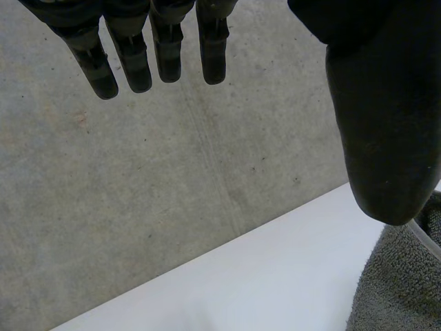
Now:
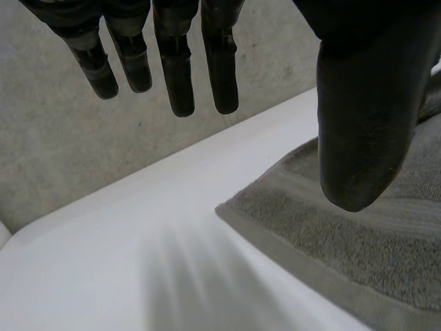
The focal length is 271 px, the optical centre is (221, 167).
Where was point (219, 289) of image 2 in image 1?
out of view
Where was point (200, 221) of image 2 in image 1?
out of view
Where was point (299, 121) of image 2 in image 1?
[309, 244]
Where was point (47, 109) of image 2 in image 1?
[62, 224]
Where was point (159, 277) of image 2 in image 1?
out of view
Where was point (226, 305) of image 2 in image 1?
out of view
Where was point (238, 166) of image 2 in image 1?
[247, 302]
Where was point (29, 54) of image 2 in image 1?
[53, 175]
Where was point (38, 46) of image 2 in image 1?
[63, 167]
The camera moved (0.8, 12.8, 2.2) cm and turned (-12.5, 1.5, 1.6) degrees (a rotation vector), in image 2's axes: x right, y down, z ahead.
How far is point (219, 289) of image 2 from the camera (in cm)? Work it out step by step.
Same point in image 1: out of view, so can't triangulate
Depth: about 24.6 cm
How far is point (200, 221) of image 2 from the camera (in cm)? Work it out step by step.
Same point in image 1: out of view, so can't triangulate
Depth: about 37.1 cm
